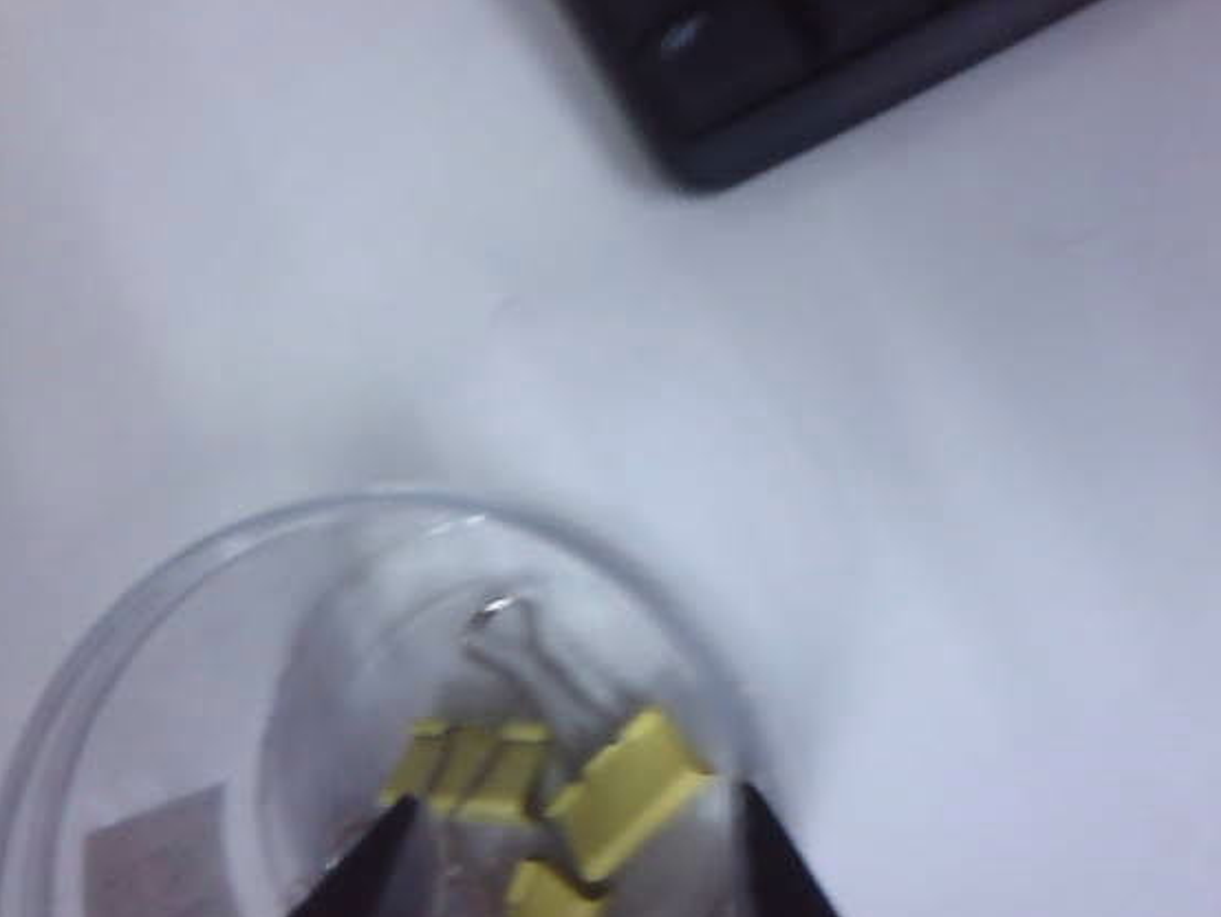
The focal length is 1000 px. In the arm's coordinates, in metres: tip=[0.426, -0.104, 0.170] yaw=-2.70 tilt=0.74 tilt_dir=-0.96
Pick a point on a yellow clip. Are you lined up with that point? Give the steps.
Yellow clip: at (640, 781)
Spot straight below the gripper: (679, 748)
Offset right in the image ~ -0.006 m
Offset up in the image ~ -0.006 m
Image right, in the arm's axes = (cos(yaw), sin(yaw)) = (cos(-2.70), sin(-2.70)) = (-0.904, -0.427)
Image up, in the arm's axes = (-sin(yaw), cos(yaw)) = (0.427, -0.904)
Move = offset right * image right + offset up * image up = -0.006 * (-0.904, -0.427) + (-0.006) * (0.427, -0.904) = (0.003, 0.008) m
Target = tip + move = (0.426, -0.104) + (0.003, 0.008) = (0.429, -0.096) m
Distance to move = sqrt(0.003**2 + 0.008**2) = 0.009 m
Lined up (within 0.02 m)? 0.009 < 0.02, so yes
